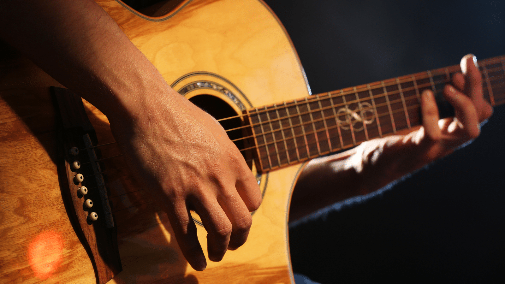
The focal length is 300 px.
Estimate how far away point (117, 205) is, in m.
0.222
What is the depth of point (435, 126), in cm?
34.7
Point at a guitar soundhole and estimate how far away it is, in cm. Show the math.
Location: (221, 114)
Edges: (201, 94), (248, 163)
Size in pixels = sqrt((248 - 201)**2 + (163 - 94)**2) = 83 px
Actual size ~ 7.9 cm
Distance from the camera = focal length * actual size / size in pixels = 300 * 7.9 / 83 = 28.6 cm
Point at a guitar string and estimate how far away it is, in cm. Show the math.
Location: (284, 150)
Edges: (87, 176), (413, 107)
Size in pixels = sqrt((413 - 87)**2 + (176 - 107)**2) = 333 px
Actual size ~ 31.6 cm
Distance from the camera = focal length * actual size / size in pixels = 300 * 31.6 / 333 = 28.5 cm
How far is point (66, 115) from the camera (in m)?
0.208
